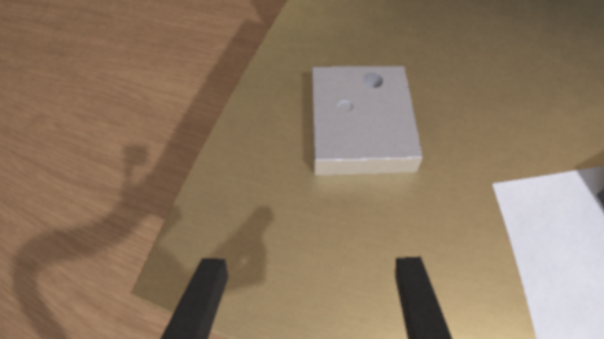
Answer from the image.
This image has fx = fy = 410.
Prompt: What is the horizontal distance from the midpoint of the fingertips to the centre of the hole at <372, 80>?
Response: 0.218 meters

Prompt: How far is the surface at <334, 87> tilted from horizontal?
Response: 0°

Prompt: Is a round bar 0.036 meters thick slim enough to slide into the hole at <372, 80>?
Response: Nope

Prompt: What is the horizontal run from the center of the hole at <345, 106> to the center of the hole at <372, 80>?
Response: 0.041 meters

